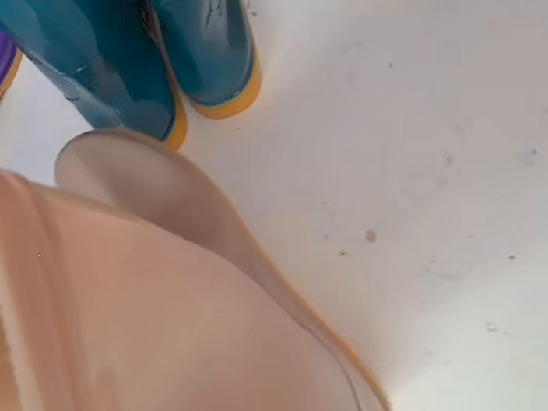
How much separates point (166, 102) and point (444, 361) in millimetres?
235

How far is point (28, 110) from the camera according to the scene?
475 mm

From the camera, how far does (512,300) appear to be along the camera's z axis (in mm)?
365

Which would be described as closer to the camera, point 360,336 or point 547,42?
point 360,336

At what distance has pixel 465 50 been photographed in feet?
1.372

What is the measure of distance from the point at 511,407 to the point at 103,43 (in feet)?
0.968

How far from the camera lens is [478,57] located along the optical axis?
1.362 ft

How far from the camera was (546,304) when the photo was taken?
36.2cm

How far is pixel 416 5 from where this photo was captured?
1.429 ft

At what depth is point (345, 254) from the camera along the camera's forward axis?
38.6cm

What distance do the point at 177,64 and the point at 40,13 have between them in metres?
0.138

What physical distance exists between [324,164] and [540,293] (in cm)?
13.8

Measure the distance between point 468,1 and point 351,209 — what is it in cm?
15.8

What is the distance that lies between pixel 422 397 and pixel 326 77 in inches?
8.42

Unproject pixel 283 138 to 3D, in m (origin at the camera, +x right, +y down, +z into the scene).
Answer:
(0.002, -0.047, 0.421)

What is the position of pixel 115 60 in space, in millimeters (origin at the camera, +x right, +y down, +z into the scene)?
(-97, -85, 314)

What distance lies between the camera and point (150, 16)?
0.362 metres

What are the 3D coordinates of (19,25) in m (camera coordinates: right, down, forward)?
(-0.125, -0.086, 0.239)

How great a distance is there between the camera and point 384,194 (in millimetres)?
396
